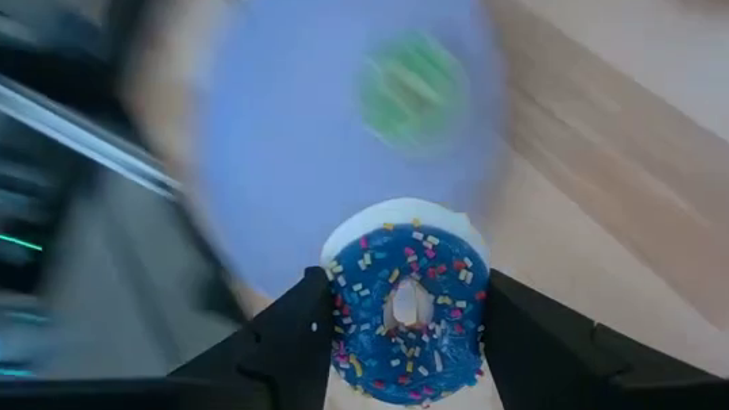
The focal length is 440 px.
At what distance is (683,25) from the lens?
149 millimetres

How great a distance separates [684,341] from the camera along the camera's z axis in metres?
0.146

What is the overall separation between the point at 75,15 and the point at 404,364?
500mm

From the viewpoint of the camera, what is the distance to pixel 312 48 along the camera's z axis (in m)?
0.246

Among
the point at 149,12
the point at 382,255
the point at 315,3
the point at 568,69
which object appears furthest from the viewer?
the point at 149,12

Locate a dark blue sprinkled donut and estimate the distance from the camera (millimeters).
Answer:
(401, 318), 99 millimeters

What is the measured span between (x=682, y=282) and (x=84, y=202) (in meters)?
0.500

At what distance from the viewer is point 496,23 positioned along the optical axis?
0.622 feet

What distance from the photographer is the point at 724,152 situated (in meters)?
0.141

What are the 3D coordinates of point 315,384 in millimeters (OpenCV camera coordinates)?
(-9, 34, 82)

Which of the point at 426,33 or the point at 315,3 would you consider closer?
the point at 426,33

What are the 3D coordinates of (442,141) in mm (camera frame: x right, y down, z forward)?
(33, -27, 188)

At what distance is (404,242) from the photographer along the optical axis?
0.095 meters

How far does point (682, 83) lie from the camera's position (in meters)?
0.149

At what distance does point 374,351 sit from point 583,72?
136mm

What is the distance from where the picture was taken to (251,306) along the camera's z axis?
0.938 feet

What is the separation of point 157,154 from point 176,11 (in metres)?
0.119

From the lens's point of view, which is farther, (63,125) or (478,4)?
(63,125)
